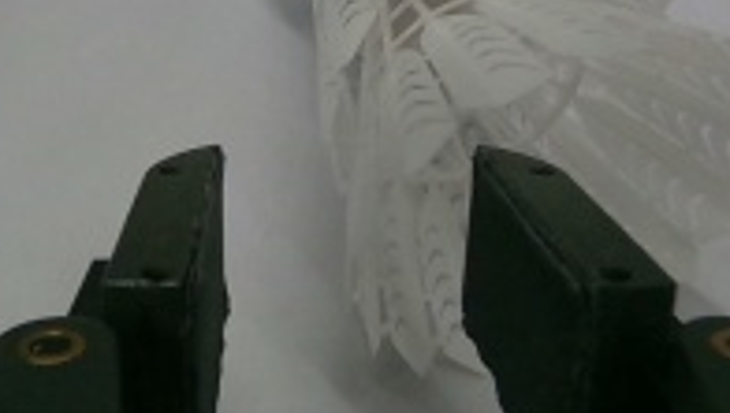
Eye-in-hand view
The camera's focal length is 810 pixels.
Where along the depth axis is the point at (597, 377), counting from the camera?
~75 mm
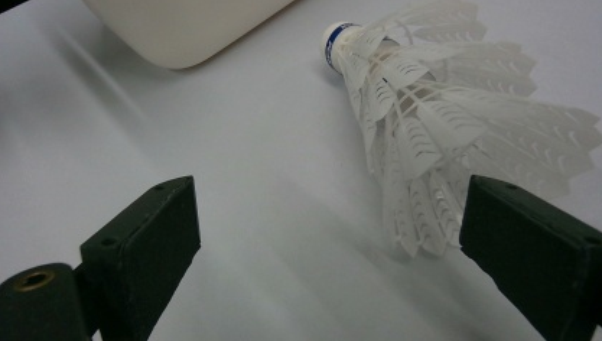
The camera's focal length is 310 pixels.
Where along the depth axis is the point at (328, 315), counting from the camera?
~113 mm
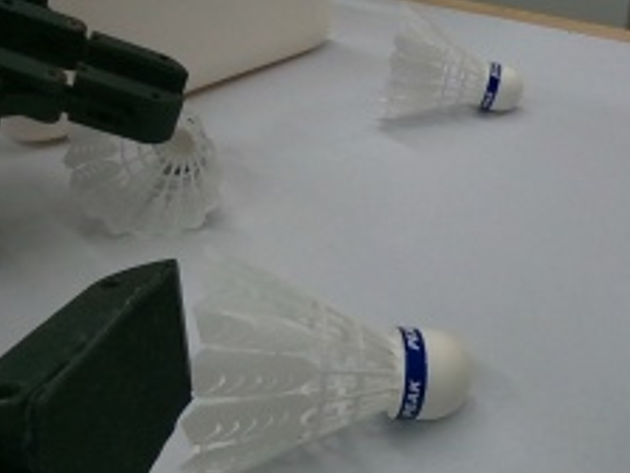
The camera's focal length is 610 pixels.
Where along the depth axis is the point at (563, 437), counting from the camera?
~164 mm
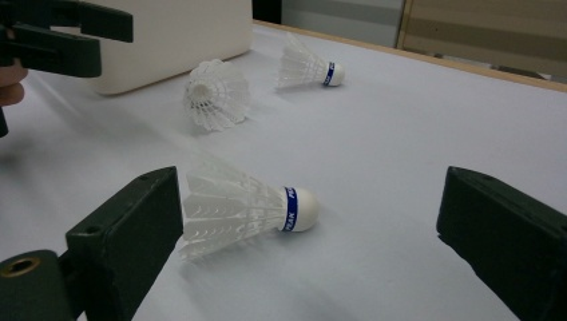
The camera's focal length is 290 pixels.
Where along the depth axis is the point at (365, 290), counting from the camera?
~148 mm
